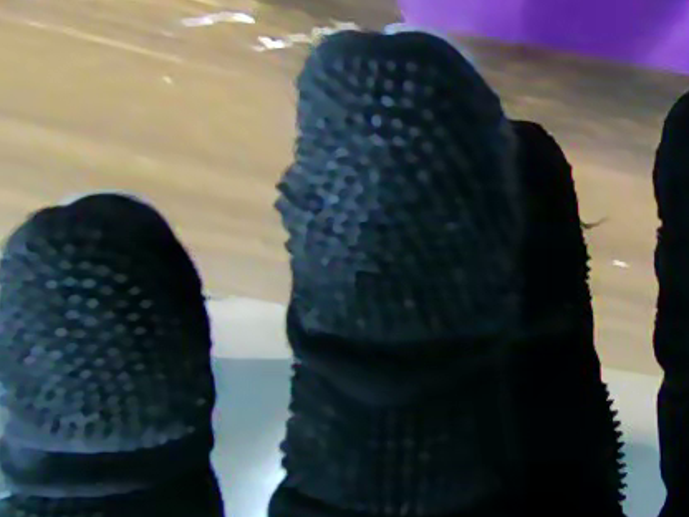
Prompt: Compute the depth of point (265, 148) in camera coordinates.
A) 57.5 cm B) 31.2 cm C) 16.9 cm D) 105.9 cm
Response: C) 16.9 cm

Prompt: Distance of point (459, 222) from the lens?
A) 5.2 cm B) 8.2 cm C) 12.7 cm
Response: B) 8.2 cm

Prompt: Looking at this photo, what's the depth of point (332, 264)?
A) 16.9 cm B) 8.4 cm
Response: B) 8.4 cm

Prompt: I want to know how far point (100, 318) is from the camera.
A) 3.1 cm B) 9.9 cm C) 1.7 cm D) 5.5 cm
Response: B) 9.9 cm

Prompt: Check: point (346, 304) nearer than 10 cm to camera?
A) Yes B) No
Response: A) Yes

Prompt: Give me the depth of point (240, 110).
A) 61.4 cm B) 30.2 cm C) 14.9 cm
Response: C) 14.9 cm

